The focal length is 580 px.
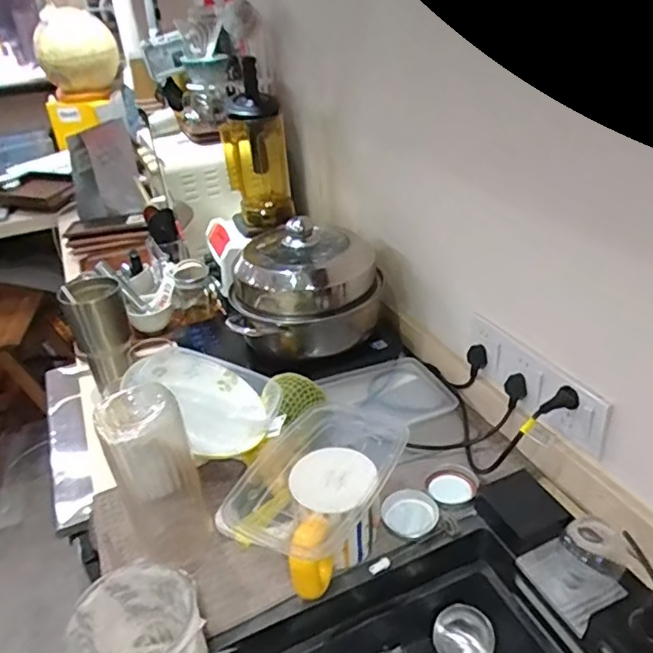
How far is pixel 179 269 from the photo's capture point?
45.10 inches

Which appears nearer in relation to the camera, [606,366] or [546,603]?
[546,603]

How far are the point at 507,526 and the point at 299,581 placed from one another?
24.4 centimetres

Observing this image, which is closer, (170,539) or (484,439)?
(170,539)

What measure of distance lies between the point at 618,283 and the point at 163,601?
2.466ft

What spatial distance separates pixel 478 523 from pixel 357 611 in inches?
6.87

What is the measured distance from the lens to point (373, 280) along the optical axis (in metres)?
0.934

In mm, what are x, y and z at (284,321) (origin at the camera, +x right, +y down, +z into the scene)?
(-66, -7, 912)

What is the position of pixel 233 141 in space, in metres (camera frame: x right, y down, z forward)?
(-0.167, -0.334, 1.048)

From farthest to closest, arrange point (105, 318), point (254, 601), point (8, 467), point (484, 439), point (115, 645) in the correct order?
point (8, 467) > point (105, 318) > point (484, 439) > point (254, 601) > point (115, 645)

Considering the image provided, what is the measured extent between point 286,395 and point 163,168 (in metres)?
0.633

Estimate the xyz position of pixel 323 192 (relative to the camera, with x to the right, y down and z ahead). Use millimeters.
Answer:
(-5, -280, 1213)

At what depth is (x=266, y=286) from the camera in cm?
91.1

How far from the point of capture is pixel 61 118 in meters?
2.182

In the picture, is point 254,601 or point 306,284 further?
point 306,284

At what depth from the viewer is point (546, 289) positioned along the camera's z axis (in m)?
0.907

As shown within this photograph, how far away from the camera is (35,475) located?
1.884m

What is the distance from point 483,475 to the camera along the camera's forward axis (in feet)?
2.416

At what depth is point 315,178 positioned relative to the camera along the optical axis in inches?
48.70

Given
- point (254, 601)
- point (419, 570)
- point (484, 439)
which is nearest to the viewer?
point (254, 601)

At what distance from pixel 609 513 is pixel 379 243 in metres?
0.597

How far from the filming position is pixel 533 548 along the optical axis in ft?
2.124

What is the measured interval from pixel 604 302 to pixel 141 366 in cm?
66.7
